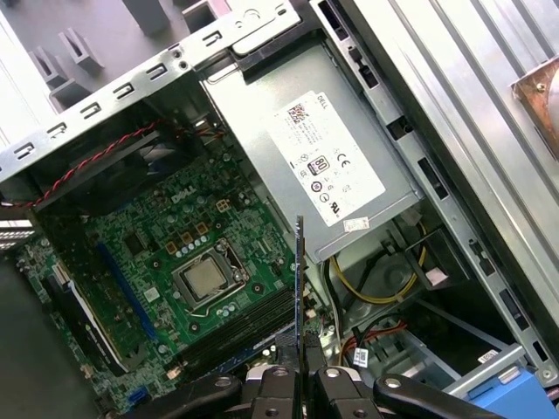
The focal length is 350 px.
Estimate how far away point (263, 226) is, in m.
0.353
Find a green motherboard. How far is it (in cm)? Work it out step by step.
Pixel: (189, 261)
Edge pixels: (56, 322), (279, 228)
Size in the image = sqrt((279 - 56)^2 + (322 - 228)^2) = 242 px
Real size: about 24.6 cm
Distance from the camera = focal length * real size / size in the image = 350 * 24.6 / 242 = 35.6 cm
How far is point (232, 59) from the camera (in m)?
0.212
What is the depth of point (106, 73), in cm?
36.0
